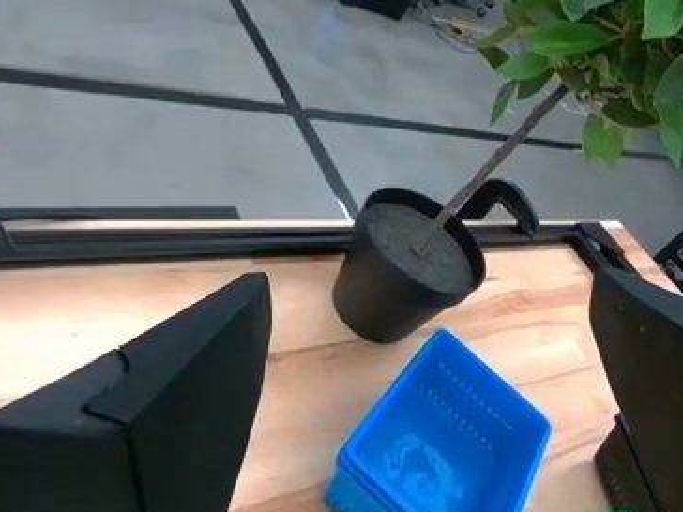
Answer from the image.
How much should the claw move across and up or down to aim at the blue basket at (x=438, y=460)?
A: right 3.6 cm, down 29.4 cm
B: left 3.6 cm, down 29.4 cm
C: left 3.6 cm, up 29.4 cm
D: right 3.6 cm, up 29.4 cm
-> A
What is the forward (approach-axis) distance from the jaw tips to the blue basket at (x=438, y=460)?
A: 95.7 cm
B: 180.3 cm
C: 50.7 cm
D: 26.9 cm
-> D
